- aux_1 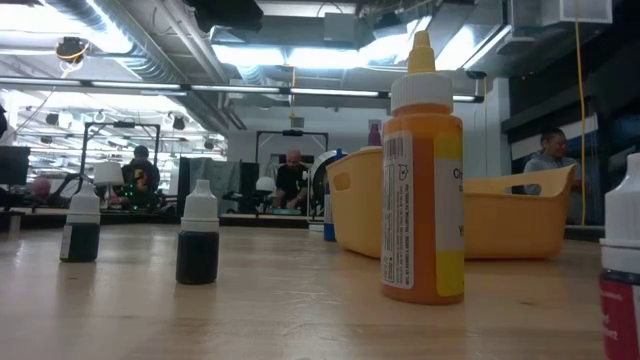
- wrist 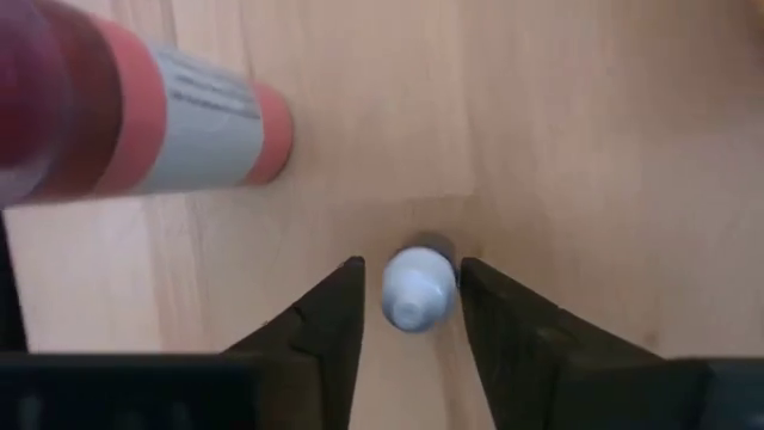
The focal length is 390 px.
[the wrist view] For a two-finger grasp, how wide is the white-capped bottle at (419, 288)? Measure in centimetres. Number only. 1.8
